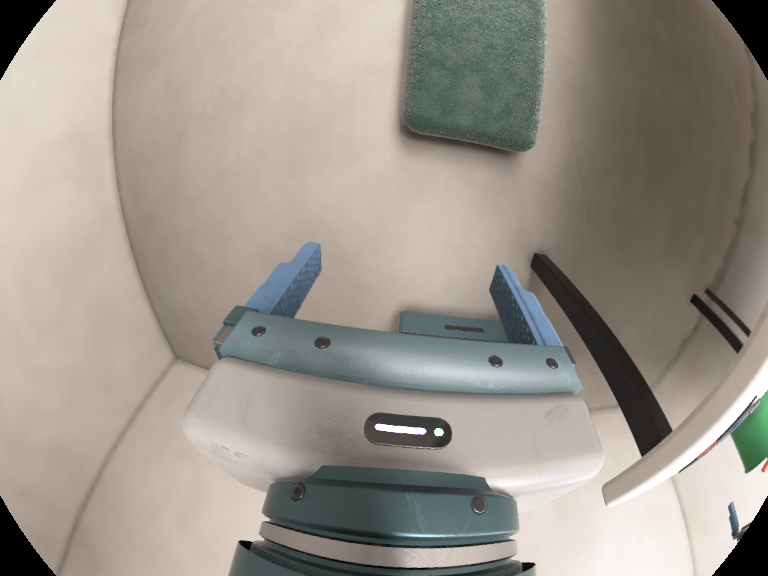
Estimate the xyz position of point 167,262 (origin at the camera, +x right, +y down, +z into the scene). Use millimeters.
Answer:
(-1039, -122, 959)

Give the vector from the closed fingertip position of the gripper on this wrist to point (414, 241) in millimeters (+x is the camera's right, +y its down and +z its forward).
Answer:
(80, -132, 647)

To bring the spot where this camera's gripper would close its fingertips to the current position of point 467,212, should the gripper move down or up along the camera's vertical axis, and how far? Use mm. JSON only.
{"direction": "up", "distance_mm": 214}

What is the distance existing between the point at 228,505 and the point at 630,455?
225.6 cm

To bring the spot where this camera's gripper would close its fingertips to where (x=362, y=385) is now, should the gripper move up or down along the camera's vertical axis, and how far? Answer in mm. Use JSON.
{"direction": "down", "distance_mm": 38}

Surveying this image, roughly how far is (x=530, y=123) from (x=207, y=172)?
1016mm

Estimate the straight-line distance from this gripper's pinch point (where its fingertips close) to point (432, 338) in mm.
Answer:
90

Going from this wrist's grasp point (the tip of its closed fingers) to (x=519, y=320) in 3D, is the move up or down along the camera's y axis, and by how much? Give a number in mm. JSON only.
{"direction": "down", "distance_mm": 29}

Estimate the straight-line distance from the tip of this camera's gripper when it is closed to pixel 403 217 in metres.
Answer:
0.64

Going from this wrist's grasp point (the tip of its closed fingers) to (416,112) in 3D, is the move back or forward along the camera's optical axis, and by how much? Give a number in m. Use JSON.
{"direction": "forward", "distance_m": 0.339}

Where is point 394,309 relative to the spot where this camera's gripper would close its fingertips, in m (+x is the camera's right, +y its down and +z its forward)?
(0.023, 0.091, 0.790)

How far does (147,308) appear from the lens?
111.0 centimetres

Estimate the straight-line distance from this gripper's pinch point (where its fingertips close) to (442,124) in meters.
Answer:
0.51

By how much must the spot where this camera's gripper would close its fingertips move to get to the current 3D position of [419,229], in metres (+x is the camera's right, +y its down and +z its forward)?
(0.094, -0.166, 0.625)

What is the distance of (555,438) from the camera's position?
0.05m

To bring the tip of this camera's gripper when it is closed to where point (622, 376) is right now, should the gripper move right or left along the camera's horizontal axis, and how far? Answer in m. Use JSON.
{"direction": "right", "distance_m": 0.431}

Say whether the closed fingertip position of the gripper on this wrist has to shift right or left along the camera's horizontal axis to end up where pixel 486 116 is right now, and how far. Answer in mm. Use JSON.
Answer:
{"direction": "right", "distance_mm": 219}

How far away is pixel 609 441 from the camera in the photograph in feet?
3.34

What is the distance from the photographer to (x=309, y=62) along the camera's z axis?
1.774 ft

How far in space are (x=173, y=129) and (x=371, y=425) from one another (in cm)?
117.5
